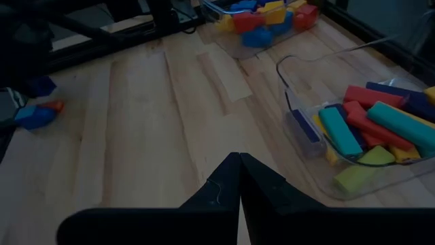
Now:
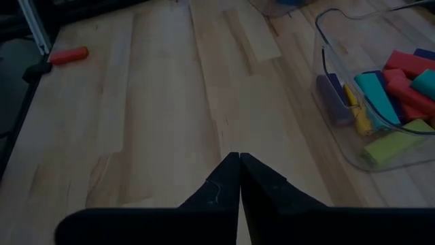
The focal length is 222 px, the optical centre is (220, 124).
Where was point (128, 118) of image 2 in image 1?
[108, 167]
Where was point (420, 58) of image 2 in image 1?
[371, 91]
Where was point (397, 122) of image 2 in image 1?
[359, 151]
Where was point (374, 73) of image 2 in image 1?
[335, 106]
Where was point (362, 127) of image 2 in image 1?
[330, 158]
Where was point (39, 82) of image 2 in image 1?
[12, 137]
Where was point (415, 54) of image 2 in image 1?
[367, 87]
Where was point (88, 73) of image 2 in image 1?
[66, 123]
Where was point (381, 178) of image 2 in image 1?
[355, 205]
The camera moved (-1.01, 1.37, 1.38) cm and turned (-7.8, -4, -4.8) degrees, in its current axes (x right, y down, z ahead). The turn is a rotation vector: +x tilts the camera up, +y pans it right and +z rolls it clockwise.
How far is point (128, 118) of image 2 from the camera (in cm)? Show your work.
Match in image 1: (108, 167)
Lens distortion: small
Without the rotation = (108, 167) rotated by (7.8, 4, 4.8) degrees = (126, 127)
Shift in y = 127 - 118 = 9 px, too small to triangulate
Depth ≈ 35.2 cm
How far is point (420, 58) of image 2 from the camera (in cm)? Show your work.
Match in image 1: (371, 91)
Lens distortion: small
Without the rotation = (371, 91) rotated by (7.8, 4, 4.8) degrees = (403, 71)
Shift in x = 403 - 420 = -17 px
Pixels from centre = 403 - 220 = 183 px
Depth = (focal length · move right - pixels from centre · move ahead) / shift = (222 · (-1.01) - 183 · 1.38) / (-17) = (-224.22 - 252.54) / (-17) = -476.76 / (-17) = 28.0 cm
